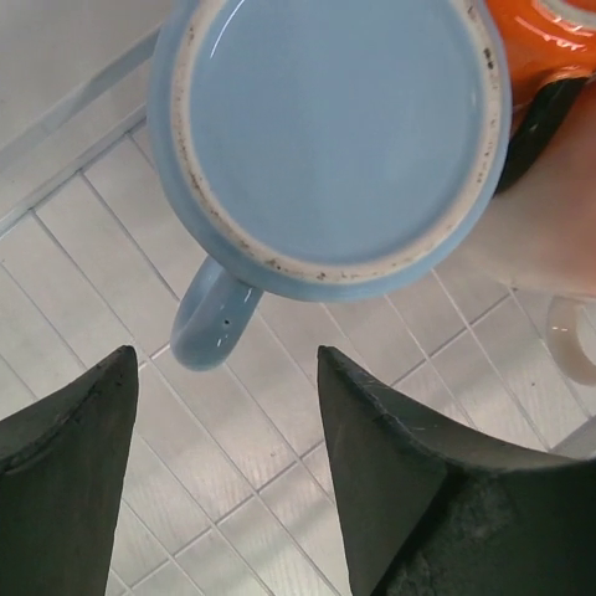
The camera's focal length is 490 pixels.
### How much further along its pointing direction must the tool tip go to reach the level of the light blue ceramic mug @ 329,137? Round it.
0.03 m

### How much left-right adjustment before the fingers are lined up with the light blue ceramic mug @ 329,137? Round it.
Right 0.03 m

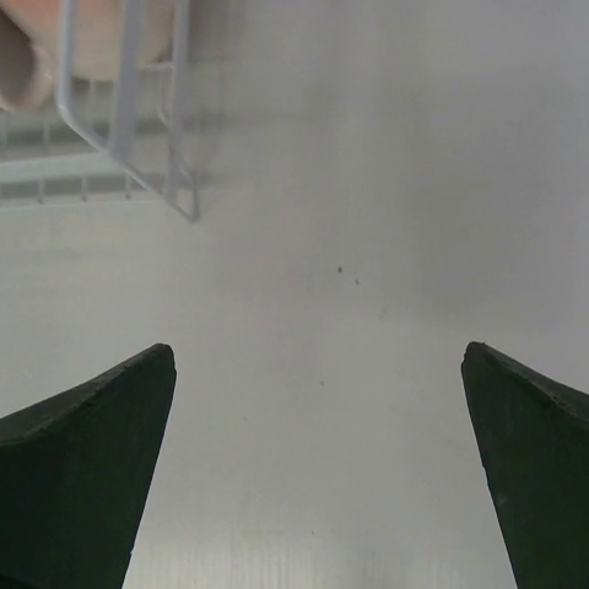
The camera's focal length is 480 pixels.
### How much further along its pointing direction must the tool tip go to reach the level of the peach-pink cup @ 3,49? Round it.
0.16 m

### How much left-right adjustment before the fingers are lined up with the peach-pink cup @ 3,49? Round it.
Left 0.16 m

